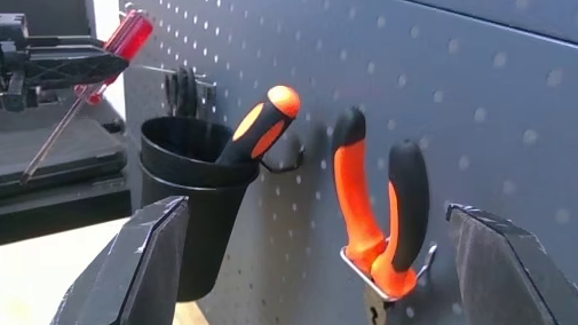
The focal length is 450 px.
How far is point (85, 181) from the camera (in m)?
1.016
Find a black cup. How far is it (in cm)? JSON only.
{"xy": [189, 139], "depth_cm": 33.9}
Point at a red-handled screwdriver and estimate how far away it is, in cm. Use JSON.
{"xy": [135, 28], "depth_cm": 37.0}
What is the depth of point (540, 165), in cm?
18.7
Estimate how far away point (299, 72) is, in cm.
31.2
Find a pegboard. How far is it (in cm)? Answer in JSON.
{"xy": [532, 125], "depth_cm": 18.7}
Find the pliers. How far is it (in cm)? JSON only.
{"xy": [382, 260], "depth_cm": 21.9}
